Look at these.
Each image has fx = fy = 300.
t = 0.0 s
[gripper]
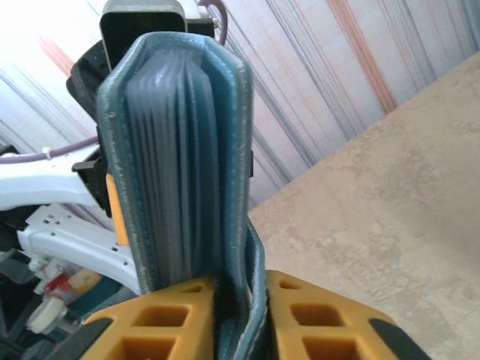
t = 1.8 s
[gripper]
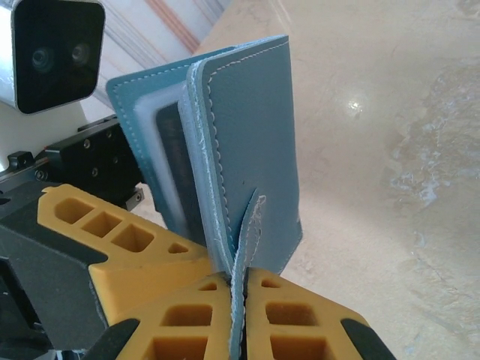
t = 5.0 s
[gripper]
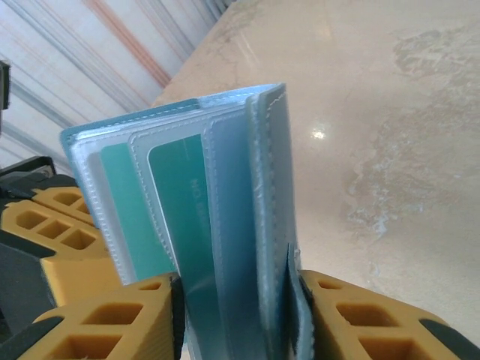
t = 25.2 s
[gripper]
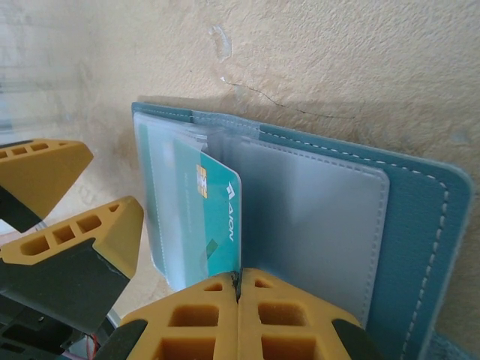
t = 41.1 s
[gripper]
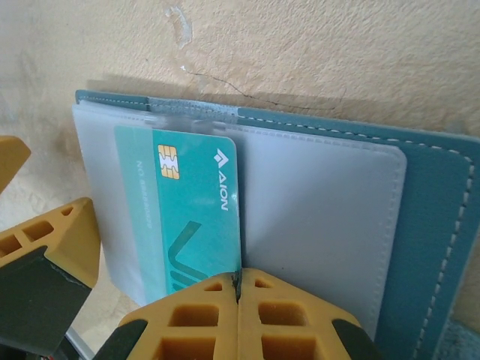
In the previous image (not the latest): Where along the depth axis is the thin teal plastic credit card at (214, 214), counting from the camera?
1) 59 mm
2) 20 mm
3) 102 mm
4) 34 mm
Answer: 3
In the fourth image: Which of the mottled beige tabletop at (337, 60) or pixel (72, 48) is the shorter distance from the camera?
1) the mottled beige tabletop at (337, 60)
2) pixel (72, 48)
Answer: 1
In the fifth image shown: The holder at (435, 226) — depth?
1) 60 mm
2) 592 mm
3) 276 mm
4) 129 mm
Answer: 1
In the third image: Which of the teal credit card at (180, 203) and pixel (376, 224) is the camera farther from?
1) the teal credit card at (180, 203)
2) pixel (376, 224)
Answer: 2
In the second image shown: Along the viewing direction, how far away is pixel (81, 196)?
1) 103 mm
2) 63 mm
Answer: 1
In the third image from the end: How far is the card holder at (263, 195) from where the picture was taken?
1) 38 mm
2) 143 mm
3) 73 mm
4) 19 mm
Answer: 3
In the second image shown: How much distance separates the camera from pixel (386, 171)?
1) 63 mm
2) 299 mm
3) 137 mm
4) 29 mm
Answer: 2
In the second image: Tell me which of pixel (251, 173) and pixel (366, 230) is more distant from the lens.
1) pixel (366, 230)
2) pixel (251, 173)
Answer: 1
